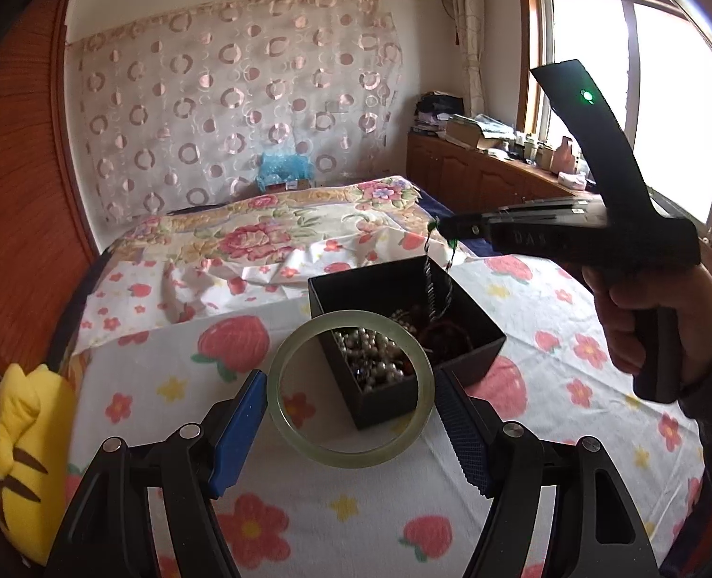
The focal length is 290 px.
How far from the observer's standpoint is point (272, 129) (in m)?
1.72

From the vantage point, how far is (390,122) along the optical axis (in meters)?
1.94

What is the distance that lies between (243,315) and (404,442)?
0.792 feet

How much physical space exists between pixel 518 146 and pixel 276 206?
152.4 centimetres

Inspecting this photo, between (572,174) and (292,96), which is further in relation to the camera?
(292,96)

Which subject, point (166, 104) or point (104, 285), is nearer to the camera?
point (104, 285)

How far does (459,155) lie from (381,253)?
1.23 m

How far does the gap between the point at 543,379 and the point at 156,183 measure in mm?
2172

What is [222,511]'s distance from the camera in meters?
0.14

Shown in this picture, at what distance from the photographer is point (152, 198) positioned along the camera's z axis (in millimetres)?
1581

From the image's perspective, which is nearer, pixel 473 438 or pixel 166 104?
pixel 473 438

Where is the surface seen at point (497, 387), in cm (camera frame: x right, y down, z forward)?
(13.0, 9.0, 23.4)

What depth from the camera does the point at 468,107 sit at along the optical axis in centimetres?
170.9

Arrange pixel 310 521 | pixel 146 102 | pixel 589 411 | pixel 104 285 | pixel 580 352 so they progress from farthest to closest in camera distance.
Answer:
1. pixel 146 102
2. pixel 104 285
3. pixel 580 352
4. pixel 589 411
5. pixel 310 521

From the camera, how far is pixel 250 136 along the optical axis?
1.67m

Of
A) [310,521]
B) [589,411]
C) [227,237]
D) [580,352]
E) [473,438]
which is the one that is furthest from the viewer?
[227,237]

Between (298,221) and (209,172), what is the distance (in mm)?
1069

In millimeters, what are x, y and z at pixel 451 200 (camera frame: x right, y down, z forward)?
(646, -600, 1835)

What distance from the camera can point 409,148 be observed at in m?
2.11

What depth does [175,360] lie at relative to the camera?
0.804ft

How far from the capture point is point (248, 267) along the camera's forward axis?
83.9 cm

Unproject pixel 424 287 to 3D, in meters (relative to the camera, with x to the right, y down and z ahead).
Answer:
(0.072, -0.002, 0.300)

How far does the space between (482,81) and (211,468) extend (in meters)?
2.40
